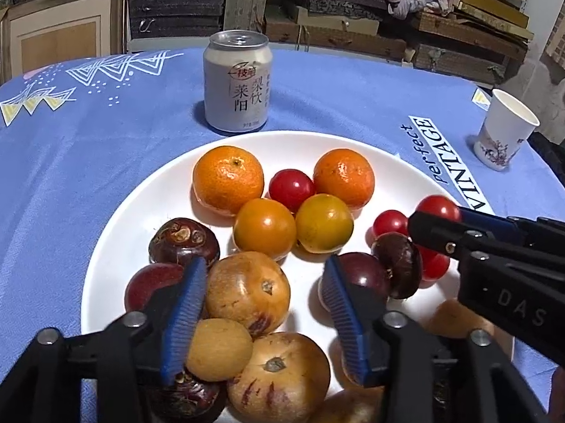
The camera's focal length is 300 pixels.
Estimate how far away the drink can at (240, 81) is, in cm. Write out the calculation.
Real span ≈ 6.1 cm
Edges: (203, 81), (270, 81)
Apparent span = 270 - 203 = 67 px
Distance from the camera = focal length · real span / apparent span = 300 · 6.1 / 67 = 27.3 cm
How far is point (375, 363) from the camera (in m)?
0.062
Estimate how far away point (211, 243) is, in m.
0.170
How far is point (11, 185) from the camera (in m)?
0.214
